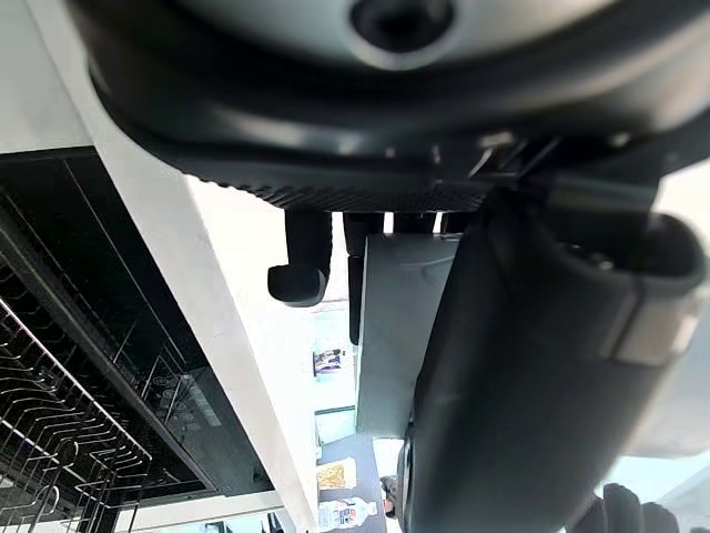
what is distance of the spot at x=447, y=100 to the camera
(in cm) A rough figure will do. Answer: 4 cm
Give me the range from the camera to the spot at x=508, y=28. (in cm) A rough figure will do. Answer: 4 cm
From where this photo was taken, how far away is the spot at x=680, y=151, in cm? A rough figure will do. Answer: 4 cm
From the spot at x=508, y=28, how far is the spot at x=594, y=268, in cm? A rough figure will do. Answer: 3 cm
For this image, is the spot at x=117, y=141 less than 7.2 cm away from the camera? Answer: no
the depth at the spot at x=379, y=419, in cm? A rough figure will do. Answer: 11 cm
